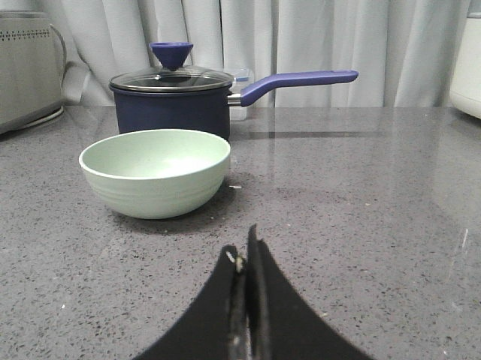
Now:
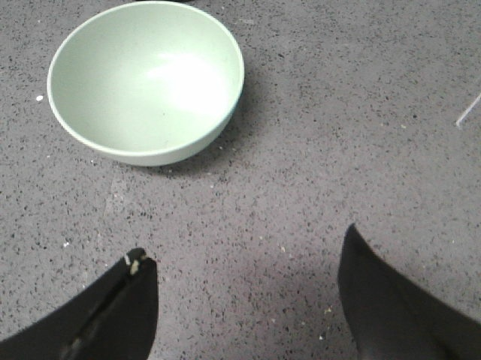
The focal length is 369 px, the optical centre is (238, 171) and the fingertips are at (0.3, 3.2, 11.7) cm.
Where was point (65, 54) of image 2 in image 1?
[93, 149]
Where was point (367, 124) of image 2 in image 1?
[337, 204]
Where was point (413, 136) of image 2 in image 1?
[377, 209]
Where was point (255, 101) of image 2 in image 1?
[241, 195]
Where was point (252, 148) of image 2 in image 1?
[240, 218]
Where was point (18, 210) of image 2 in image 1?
[16, 258]
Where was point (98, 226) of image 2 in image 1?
[91, 265]
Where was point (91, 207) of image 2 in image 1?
[87, 254]
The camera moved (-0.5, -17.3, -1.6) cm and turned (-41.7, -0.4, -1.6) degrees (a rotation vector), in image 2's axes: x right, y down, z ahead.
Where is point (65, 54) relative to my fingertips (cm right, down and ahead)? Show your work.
Same point in image 1: (93, 149)
Lens distortion: small
Corrected for the turn = (93, 149) rotated by (41.7, 0.4, 1.6) degrees = (42, -206)
Shift in y = -206 − 54 = -260 px
Pixels from centre = -206 − 171 = -377 px
Depth = (focal length × move down − pixels from centre × move ahead) ÷ shift = (369 × (-17.3) − (-377) × (-1.6)) ÷ (-260) = (-6383.7 − 603.2) ÷ (-260) = -6986.9 ÷ (-260) = 26.9 cm
Right of the camera ≈ -12.4 cm
Down from the camera ≈ -8.4 cm
Offset = (right, down, depth) − fingertips = (-12.4, -8.4, 26.9) − (0.3, 3.2, 11.7) = (-12.7, -11.6, 15.2) cm
Between the fingers? no
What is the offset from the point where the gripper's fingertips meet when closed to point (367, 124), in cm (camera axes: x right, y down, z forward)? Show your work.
Same point in image 1: (337, 204)
Lens distortion: small
Corrected for the turn = (337, 204) rotated by (41.7, 0.4, 1.6) degrees = (367, -99)
Shift in y = -99 − 124 = -223 px
Pixels from centre = -99 − 171 = -270 px
Depth = (focal length × move down − pixels from centre × move ahead) ÷ shift = (369 × (-17.3) − (-270) × (-1.6)) ÷ (-223) = (-6383.7 − 432) ÷ (-223) = -6815.7 ÷ (-223) = 30.6 cm
Right of the camera = (x − centre x) × depth ÷ focal length = (367 − 238) × 30.6 ÷ 369 = 10.7 cm
Down from the camera = (y − centre y) × depth ÷ focal length = (124 − 171) × 30.6 ÷ 369 = -3.9 cm
Offset = (right, down, depth) − fingertips = (10.7, -3.9, 30.6) − (0.3, 3.2, 11.7) = (10.4, -7.1, 18.9) cm
Between the fingers? no
